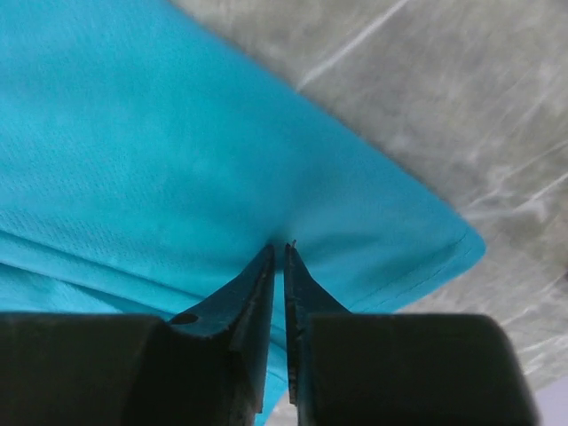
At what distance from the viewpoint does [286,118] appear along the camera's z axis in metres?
0.115

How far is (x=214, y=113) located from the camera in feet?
0.361

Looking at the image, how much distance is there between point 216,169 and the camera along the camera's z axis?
123 mm

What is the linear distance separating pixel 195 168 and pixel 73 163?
3.9 cm

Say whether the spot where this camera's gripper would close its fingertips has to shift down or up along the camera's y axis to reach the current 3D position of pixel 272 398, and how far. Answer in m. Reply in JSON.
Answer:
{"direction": "down", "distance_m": 0.108}

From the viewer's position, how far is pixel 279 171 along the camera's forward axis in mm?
128

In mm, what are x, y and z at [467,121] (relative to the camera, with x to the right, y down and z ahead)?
(66, -34, 130)

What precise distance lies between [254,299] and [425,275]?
12.4cm

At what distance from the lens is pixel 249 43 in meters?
0.100

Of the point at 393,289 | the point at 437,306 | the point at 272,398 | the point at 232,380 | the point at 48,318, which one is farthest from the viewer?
the point at 272,398

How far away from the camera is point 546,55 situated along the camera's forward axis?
12.0 centimetres

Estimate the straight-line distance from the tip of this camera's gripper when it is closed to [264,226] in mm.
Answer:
14

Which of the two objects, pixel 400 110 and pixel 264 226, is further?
pixel 264 226

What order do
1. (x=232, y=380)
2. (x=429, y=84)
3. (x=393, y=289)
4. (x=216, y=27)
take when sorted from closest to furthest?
(x=232, y=380) < (x=216, y=27) < (x=429, y=84) < (x=393, y=289)

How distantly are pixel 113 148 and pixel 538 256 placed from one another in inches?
8.61

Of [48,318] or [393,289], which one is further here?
[393,289]

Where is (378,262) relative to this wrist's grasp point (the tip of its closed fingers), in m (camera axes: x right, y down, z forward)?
(0.048, 0.007, 0.023)

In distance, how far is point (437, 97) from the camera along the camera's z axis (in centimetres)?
12.2

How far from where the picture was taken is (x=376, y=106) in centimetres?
12.0

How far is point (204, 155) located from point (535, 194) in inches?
5.98

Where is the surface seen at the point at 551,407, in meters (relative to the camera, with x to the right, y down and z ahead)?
(0.259, 0.195, 0.344)

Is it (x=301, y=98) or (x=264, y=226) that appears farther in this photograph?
(x=264, y=226)

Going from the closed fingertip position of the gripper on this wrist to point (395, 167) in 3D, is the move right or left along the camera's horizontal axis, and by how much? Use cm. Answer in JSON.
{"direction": "right", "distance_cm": 4.6}

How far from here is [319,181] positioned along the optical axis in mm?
134

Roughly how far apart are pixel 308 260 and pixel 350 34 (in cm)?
9.5

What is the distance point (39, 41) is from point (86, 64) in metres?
0.011

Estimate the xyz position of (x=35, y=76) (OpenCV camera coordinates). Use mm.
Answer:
(-70, -37, 94)
